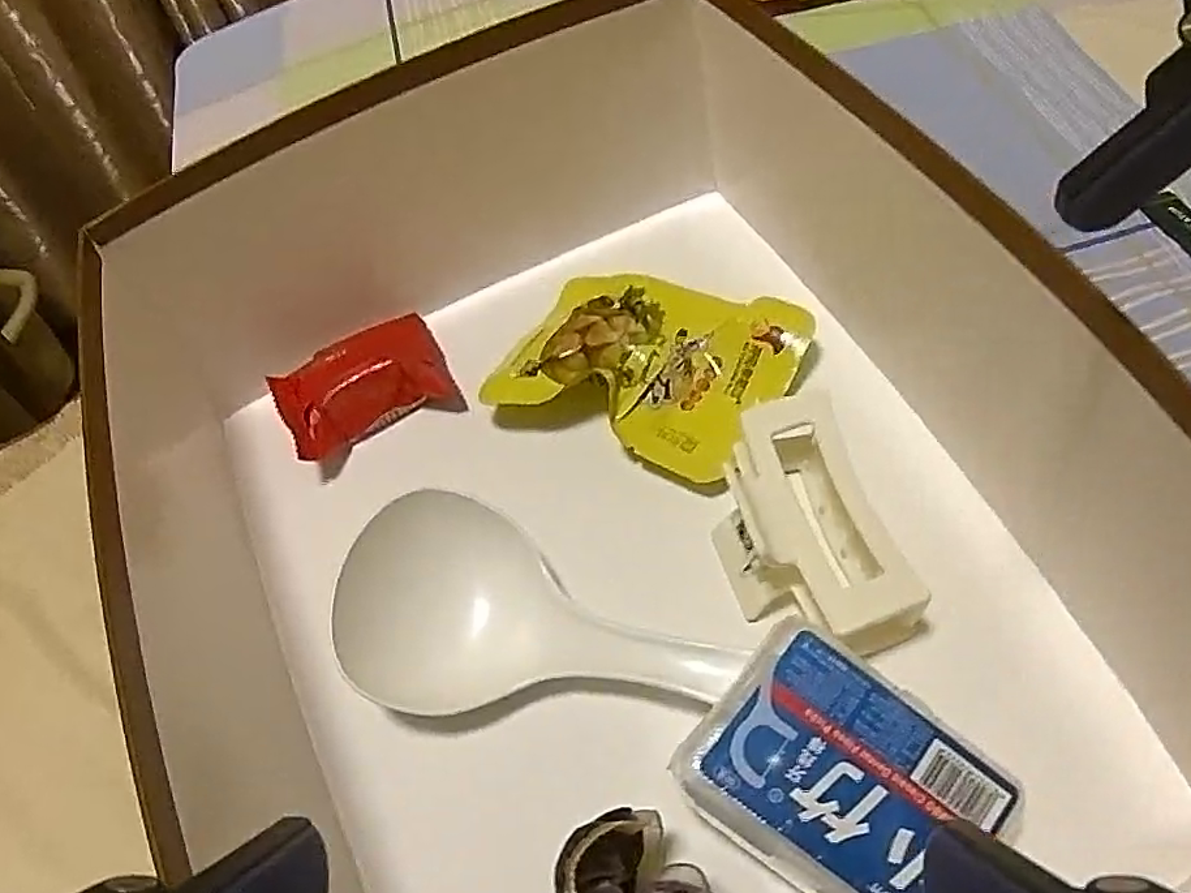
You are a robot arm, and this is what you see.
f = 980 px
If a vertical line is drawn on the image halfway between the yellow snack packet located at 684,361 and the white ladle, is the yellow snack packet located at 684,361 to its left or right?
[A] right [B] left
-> [A] right
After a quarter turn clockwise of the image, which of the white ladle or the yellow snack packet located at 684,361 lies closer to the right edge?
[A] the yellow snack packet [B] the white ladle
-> [A] the yellow snack packet
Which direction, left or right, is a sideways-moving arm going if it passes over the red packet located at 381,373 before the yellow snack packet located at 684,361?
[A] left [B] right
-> [B] right
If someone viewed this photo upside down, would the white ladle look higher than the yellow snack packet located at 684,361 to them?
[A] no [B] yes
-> [B] yes
